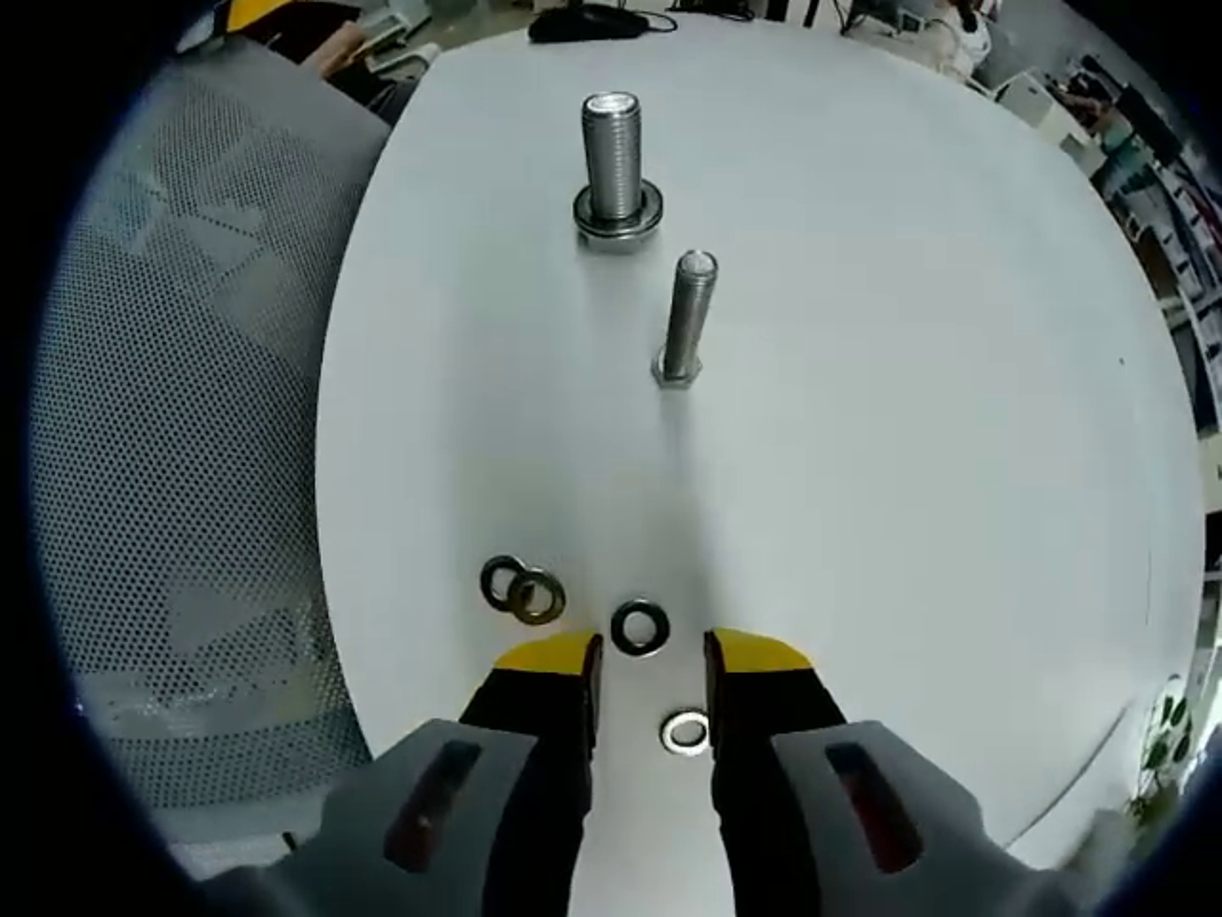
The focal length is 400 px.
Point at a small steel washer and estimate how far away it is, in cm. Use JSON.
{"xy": [638, 606], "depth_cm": 12.5}
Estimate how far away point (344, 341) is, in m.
0.15
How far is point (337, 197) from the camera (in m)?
0.17
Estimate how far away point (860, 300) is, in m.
0.15
